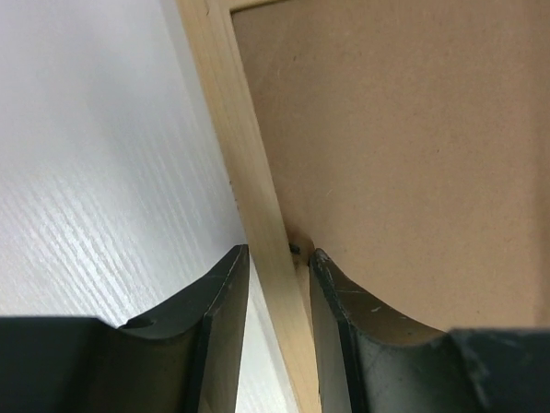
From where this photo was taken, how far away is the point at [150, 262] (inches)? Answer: 5.7 in, roughly.
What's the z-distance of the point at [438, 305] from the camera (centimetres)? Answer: About 17.4 cm.
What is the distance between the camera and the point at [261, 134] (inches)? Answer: About 5.4 in.
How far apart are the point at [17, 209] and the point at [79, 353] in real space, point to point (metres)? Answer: Straight line: 0.127 m.
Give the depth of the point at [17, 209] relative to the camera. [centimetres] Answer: It's 13.2 cm away.
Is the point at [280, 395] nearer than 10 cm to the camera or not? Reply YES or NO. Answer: NO.
